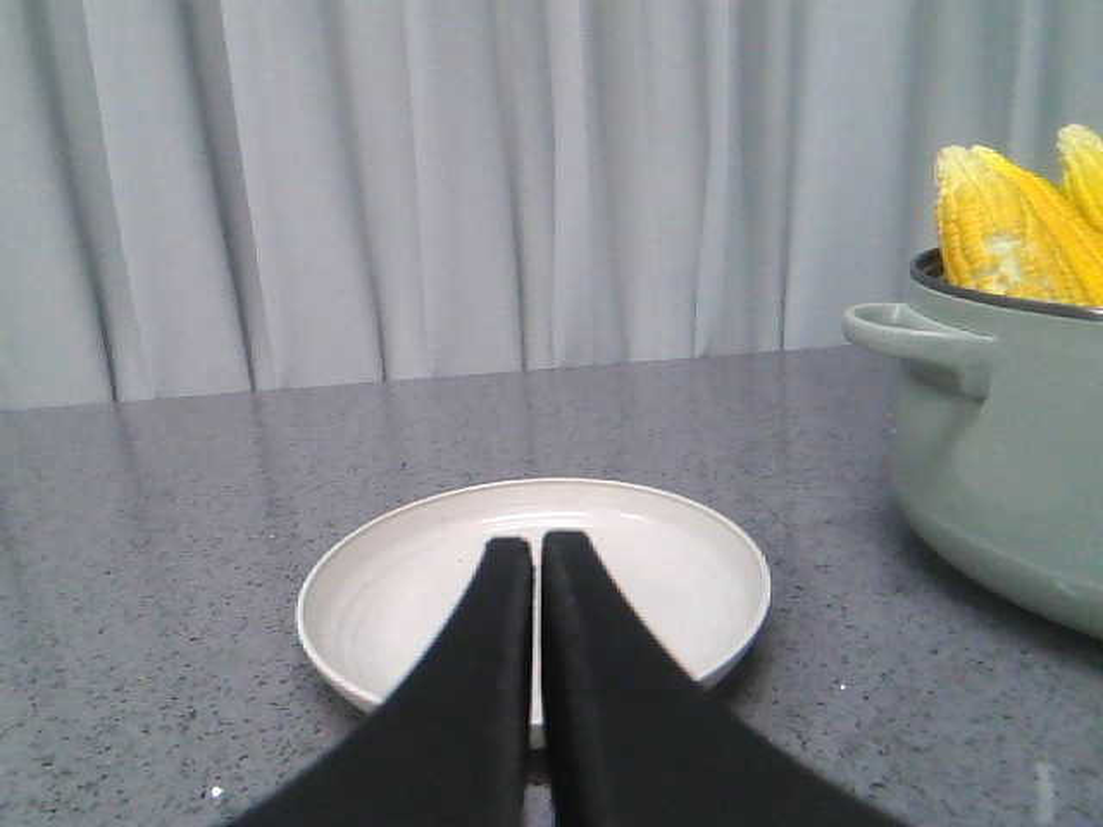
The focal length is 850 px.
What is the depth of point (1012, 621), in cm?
35.4
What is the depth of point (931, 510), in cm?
36.5
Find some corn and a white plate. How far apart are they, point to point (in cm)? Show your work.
Corn: at (1012, 236), depth ≈ 37.3 cm
White plate: at (376, 598), depth ≈ 38.5 cm
Offset in the image plane ≈ 32.1 cm
Depth offset = 38.5 - 37.3 = 1.2 cm
Distance = sqrt(offset in the image plane^2 + depth offset^2) = sqrt(32.1^2 + 1.2^2) = 32.1 cm
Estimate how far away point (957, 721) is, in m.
0.301
